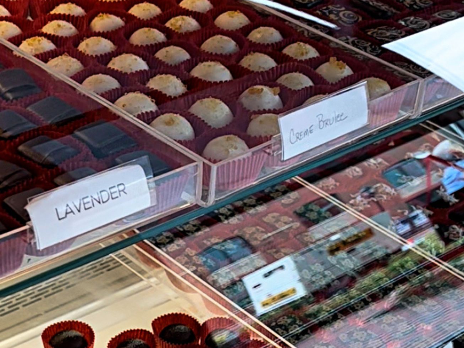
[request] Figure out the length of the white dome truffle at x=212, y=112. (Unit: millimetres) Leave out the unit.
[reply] 28
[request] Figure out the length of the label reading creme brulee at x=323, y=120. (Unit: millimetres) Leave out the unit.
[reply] 59
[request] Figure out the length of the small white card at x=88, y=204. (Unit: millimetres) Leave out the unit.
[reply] 67
